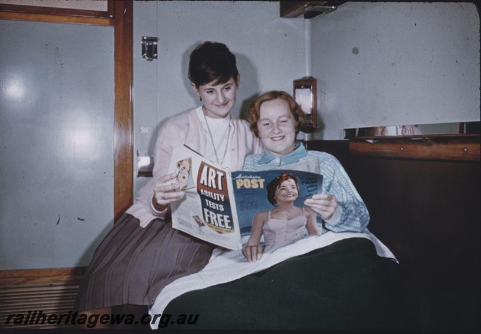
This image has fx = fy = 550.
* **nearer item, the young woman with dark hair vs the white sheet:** The white sheet.
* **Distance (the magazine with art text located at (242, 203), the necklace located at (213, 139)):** 0.4 m.
